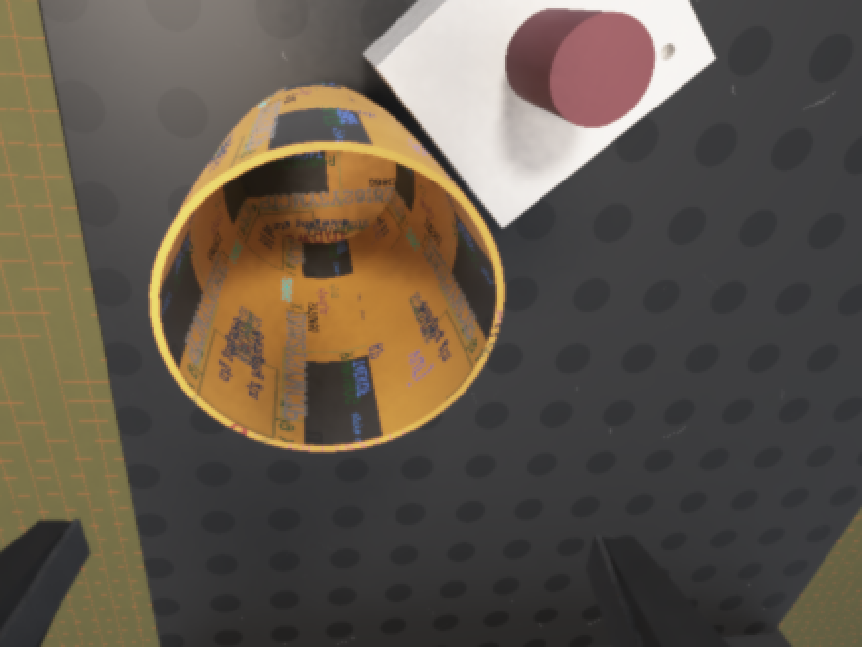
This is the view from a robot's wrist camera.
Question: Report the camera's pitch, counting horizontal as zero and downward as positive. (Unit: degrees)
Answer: approx. 57°

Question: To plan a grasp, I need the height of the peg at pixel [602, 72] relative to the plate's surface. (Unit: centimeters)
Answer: approx. 6.0 cm

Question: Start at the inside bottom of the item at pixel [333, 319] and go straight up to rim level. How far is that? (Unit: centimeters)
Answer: approx. 19.0 cm

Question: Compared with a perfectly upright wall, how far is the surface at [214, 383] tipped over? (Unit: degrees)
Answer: approx. 0°

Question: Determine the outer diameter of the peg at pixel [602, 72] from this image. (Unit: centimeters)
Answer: approx. 4.4 cm

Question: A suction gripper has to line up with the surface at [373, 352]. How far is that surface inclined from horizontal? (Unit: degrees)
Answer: approx. 89°

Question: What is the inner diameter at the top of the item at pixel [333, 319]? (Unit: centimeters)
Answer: approx. 11.5 cm

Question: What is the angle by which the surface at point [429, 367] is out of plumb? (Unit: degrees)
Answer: approx. 0°

